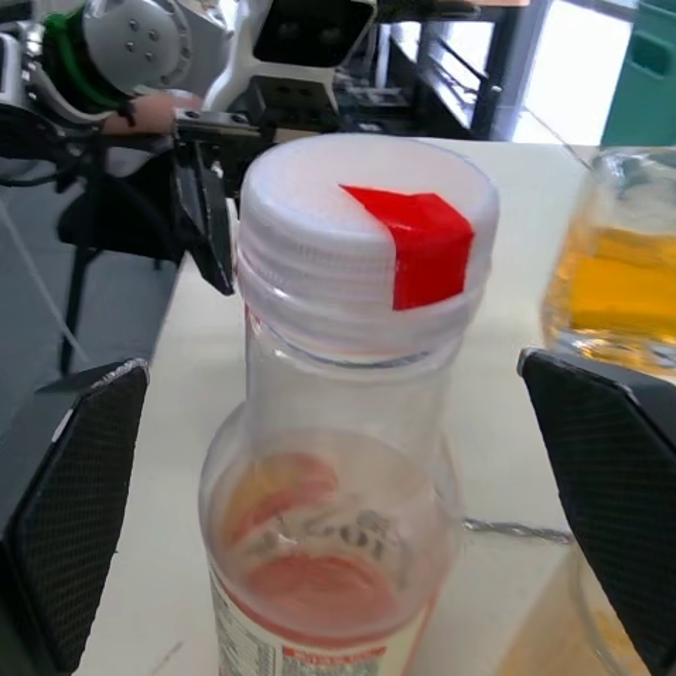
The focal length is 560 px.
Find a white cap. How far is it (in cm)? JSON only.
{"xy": [318, 267], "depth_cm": 7.0}
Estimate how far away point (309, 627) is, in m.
0.11
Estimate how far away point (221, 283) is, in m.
0.19
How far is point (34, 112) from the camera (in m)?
0.33
